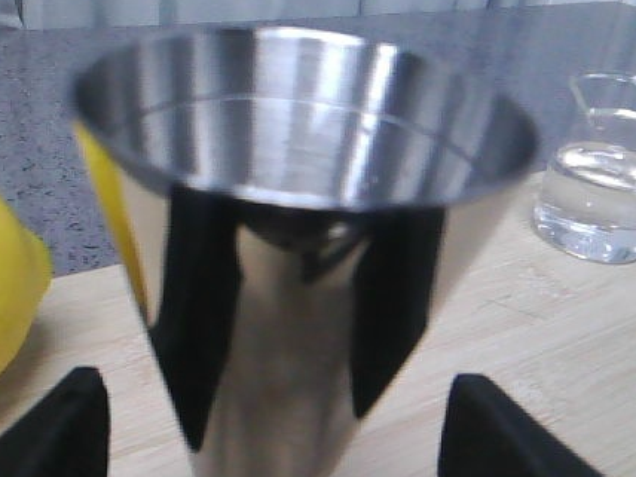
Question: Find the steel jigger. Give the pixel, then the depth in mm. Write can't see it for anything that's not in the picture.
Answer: [296, 333], 63 millimeters

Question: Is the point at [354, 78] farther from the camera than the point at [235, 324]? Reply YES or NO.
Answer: YES.

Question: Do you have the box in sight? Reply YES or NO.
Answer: NO.

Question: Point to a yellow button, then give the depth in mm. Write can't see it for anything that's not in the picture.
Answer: can't see it

